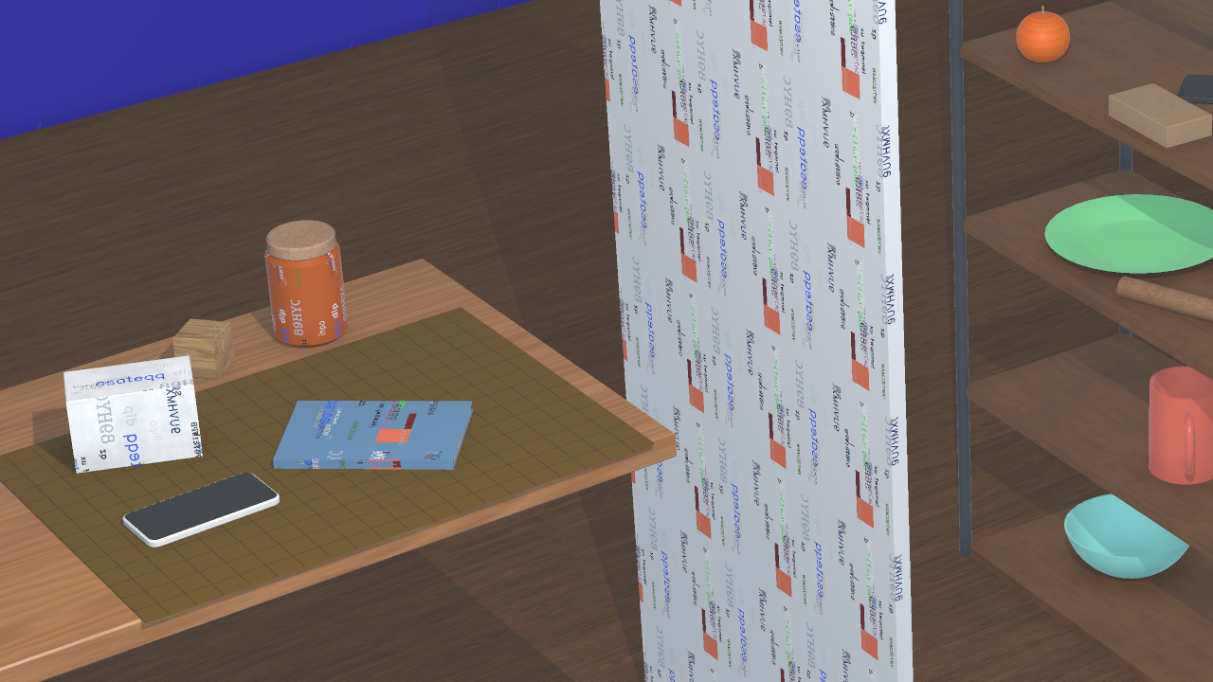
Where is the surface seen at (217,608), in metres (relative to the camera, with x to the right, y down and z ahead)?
(-0.361, 0.248, 3.292)

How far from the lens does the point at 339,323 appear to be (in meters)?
3.728

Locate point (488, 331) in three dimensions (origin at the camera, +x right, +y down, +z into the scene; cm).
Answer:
(-12.4, -1.0, 373.2)

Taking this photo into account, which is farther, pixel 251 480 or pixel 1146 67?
pixel 1146 67

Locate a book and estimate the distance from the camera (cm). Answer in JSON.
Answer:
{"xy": [373, 435], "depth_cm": 351.8}

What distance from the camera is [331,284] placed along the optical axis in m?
3.702

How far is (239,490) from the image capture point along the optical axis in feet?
11.281

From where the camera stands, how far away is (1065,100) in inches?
162.07

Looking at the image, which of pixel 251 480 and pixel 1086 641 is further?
pixel 1086 641

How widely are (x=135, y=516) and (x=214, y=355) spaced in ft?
0.992

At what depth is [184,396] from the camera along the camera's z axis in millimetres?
3489

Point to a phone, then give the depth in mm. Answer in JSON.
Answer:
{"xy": [201, 510], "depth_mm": 3408}

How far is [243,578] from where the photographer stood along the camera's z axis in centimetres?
330.3

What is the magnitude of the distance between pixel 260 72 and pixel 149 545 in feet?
9.703

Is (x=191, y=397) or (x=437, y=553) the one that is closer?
(x=191, y=397)

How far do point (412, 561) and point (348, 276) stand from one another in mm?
896

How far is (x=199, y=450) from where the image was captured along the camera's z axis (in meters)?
3.518

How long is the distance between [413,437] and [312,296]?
26.0cm

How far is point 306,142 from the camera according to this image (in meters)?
5.949
